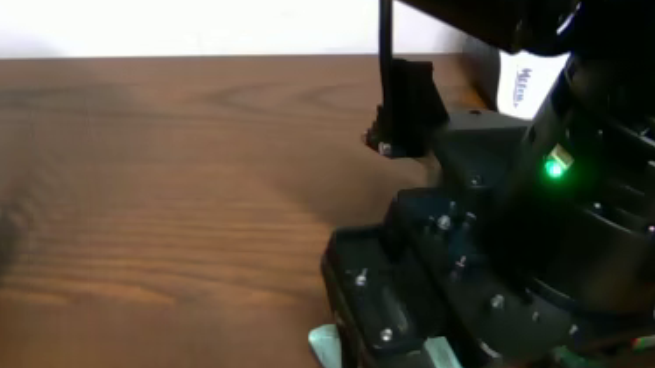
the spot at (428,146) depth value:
9 in
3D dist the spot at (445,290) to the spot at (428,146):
3 in
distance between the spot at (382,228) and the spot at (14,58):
21 in
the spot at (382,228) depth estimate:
8 in
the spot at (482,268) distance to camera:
7 in
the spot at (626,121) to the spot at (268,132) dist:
14 in
